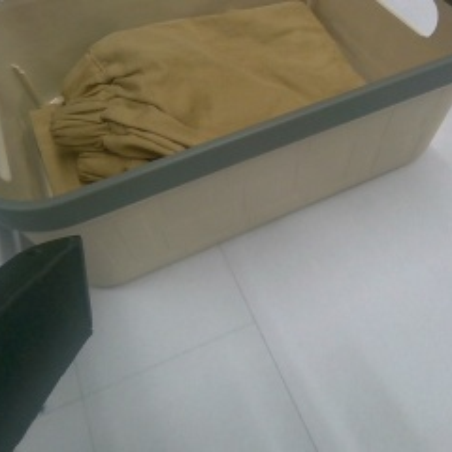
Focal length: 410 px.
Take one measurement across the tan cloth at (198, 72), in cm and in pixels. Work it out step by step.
True size ~ 21.8 cm
Edge pixels: (38, 131), (322, 28)
Apparent size = sqrt((322 - 38)**2 + (131 - 28)**2) = 302 px
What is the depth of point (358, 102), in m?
0.182
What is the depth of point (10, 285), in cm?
6.8
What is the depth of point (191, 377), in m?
0.202
